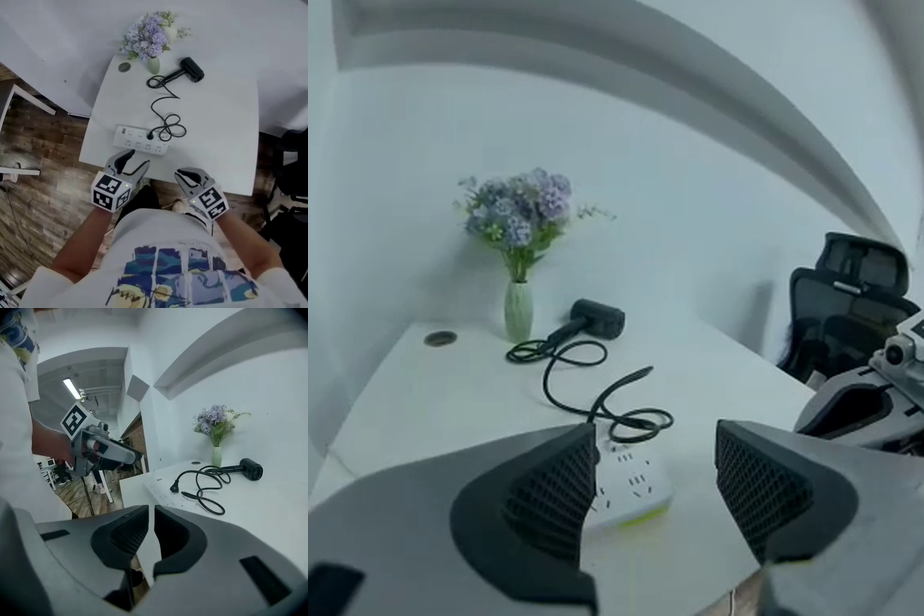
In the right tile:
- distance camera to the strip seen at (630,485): 21 centimetres.
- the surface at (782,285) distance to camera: 96 centimetres.
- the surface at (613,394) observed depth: 39 centimetres.
